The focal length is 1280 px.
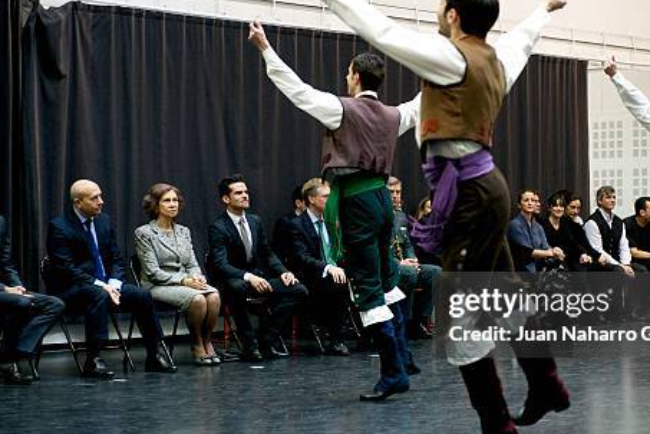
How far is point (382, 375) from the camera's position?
220 inches

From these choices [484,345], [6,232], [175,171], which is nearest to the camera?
[484,345]

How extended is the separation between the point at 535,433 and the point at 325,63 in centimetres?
510

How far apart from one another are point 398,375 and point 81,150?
3.13m

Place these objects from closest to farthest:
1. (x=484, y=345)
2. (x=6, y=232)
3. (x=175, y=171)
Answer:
(x=484, y=345) → (x=6, y=232) → (x=175, y=171)

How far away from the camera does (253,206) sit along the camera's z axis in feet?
28.6

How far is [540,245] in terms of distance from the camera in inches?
363

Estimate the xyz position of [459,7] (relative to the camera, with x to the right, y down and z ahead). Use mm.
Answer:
(400, -620, 3781)

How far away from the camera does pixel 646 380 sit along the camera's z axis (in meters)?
6.15

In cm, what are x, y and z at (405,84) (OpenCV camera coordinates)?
(62, -102, 983)

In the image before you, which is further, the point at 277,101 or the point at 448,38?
the point at 277,101

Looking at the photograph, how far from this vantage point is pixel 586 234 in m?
9.76

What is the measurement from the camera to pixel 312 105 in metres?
5.40

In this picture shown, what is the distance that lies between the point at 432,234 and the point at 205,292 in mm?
3719

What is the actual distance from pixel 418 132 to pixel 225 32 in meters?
4.91

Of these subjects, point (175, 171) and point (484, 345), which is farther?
point (175, 171)

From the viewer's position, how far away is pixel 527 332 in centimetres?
429

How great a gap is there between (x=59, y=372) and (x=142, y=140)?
182 centimetres

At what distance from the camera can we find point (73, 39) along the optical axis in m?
7.87

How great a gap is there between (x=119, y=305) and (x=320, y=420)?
238 centimetres

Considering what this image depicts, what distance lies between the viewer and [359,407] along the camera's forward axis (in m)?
5.35

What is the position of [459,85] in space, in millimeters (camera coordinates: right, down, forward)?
(394, -383, 3719)
